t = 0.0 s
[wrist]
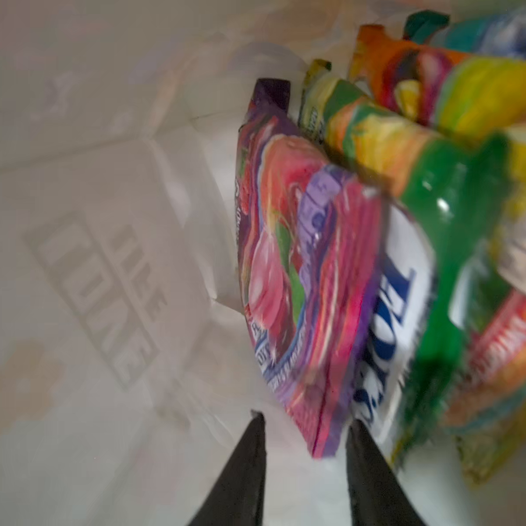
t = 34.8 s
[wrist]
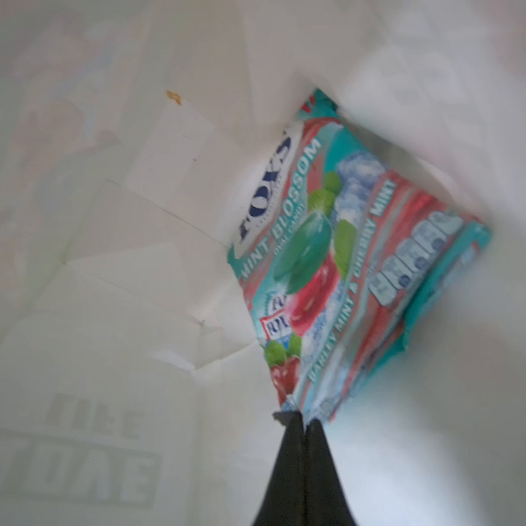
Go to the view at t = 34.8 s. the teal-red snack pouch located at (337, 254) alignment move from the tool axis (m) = 0.017 right, then 0.024 up
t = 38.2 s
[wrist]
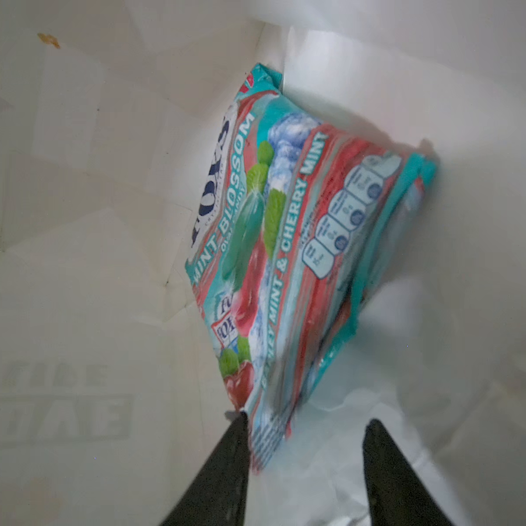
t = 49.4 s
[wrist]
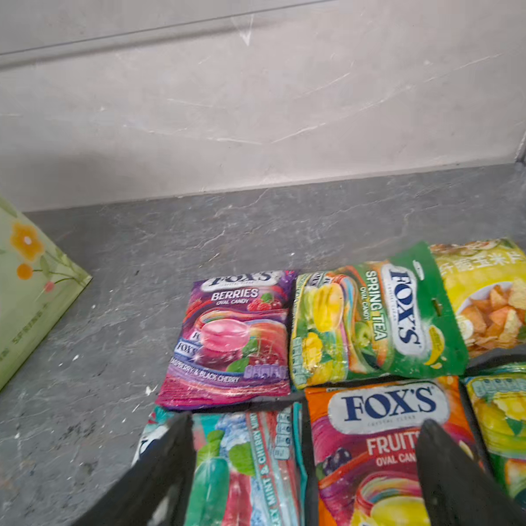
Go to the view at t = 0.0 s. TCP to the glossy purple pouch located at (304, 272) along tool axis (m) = 0.025
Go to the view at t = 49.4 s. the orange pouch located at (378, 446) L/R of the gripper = right
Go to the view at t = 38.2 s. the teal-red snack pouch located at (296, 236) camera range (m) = 0.103
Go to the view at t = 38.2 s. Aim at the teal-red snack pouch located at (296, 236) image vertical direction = up
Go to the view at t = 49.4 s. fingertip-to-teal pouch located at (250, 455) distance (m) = 0.164
